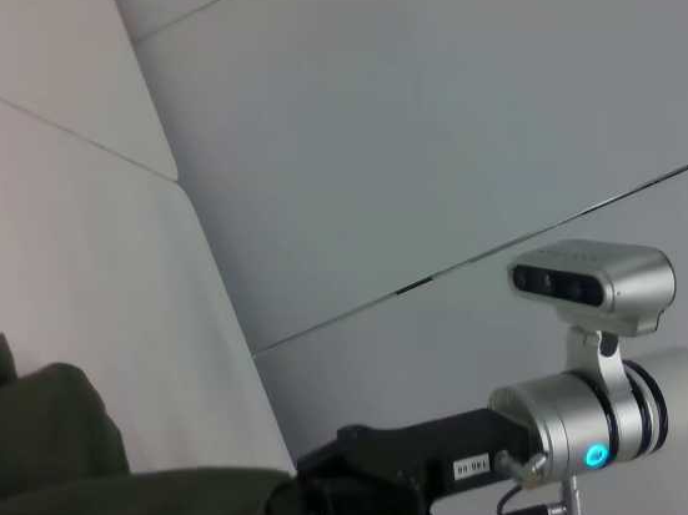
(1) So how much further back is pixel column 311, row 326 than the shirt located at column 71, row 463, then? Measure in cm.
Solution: 38
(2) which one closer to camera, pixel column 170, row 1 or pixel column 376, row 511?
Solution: pixel column 376, row 511
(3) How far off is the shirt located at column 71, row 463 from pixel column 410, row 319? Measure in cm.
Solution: 42
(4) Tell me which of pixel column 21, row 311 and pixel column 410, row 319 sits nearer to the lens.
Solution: pixel column 21, row 311
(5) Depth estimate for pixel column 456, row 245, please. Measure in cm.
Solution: 75
